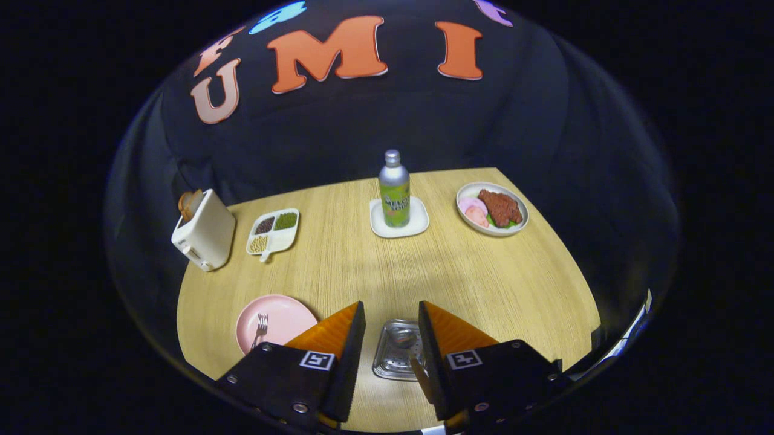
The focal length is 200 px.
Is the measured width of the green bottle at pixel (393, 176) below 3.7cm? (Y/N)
N.
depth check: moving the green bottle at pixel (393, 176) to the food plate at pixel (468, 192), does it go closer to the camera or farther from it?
farther
